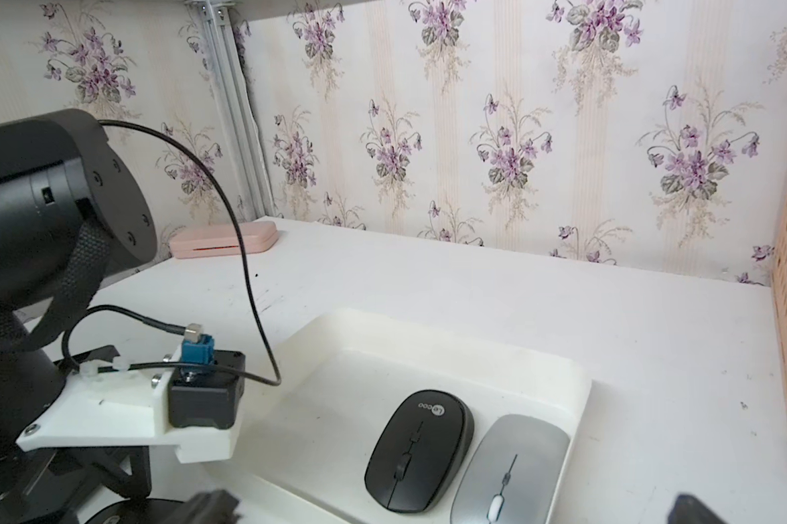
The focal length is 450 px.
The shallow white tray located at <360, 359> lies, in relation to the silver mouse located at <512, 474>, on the left side of it in the image.
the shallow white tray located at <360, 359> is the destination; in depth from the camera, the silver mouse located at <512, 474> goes farther
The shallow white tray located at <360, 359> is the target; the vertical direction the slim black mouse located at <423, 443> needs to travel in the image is up.
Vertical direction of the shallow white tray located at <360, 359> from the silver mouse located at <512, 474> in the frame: up
